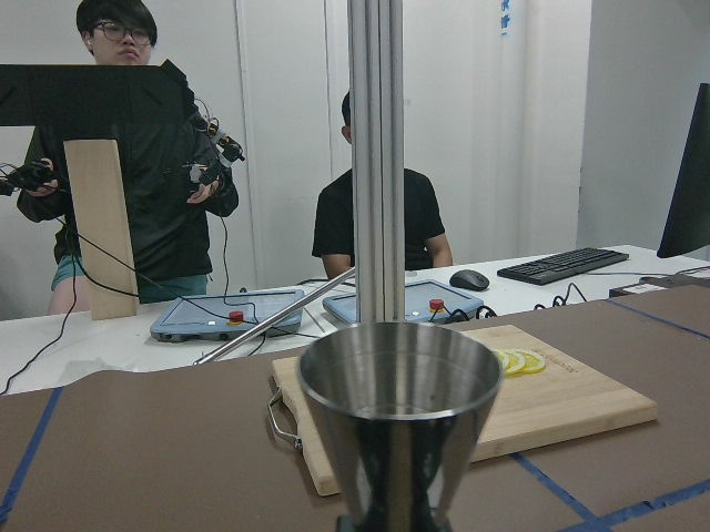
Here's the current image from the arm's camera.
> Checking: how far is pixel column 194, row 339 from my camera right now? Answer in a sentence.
The camera is 101.7 centimetres from pixel column 194, row 339.
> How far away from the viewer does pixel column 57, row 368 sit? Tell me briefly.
Estimated at 91.4 centimetres.
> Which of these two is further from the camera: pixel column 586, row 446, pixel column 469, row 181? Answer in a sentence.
The more distant is pixel column 469, row 181.
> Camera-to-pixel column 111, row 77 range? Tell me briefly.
107.2 centimetres, roughly.
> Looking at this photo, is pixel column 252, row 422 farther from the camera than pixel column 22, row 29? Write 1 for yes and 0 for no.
0
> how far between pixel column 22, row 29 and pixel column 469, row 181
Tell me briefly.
About 221.8 centimetres.
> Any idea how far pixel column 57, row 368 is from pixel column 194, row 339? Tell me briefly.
Somewhere around 23.9 centimetres.
